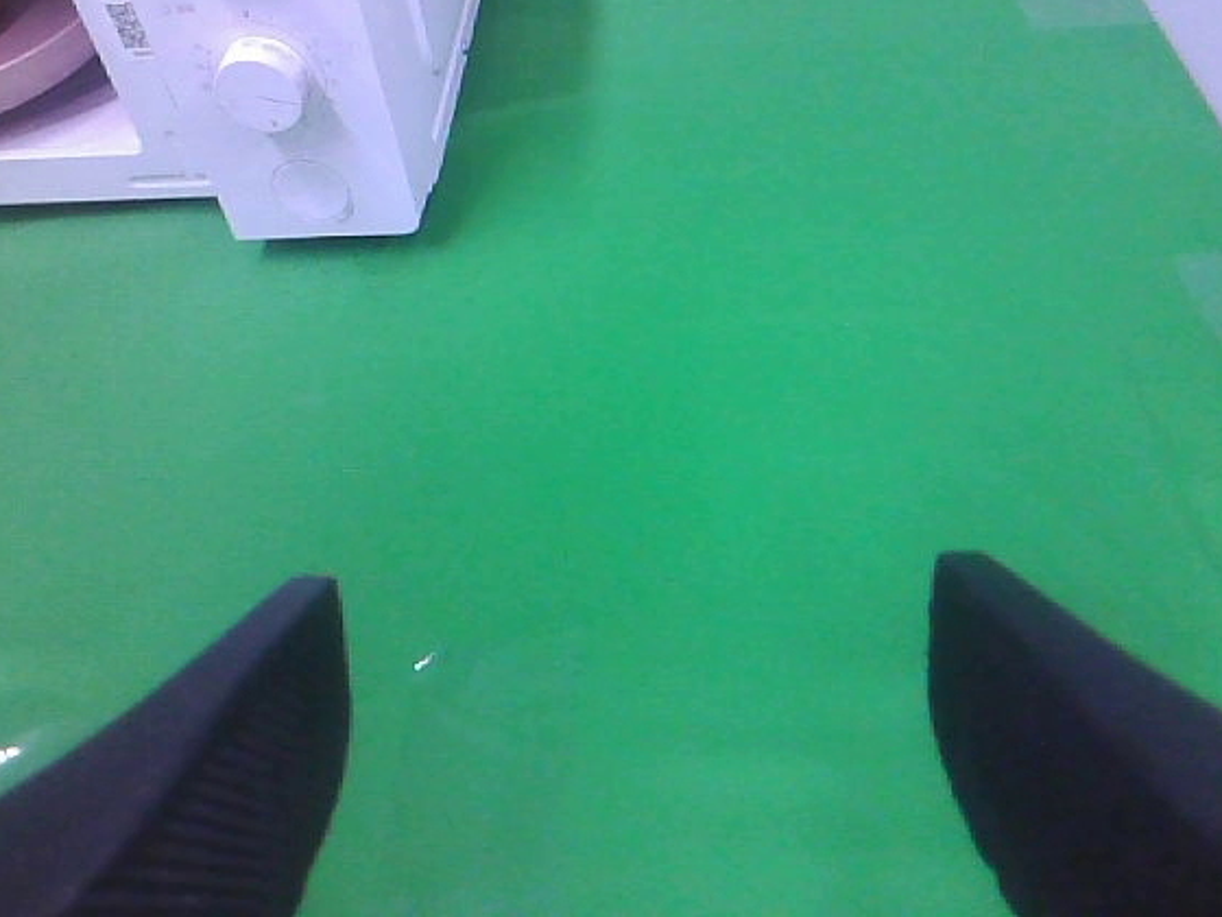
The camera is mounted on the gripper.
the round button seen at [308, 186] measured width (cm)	3.4
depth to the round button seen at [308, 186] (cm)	50.3
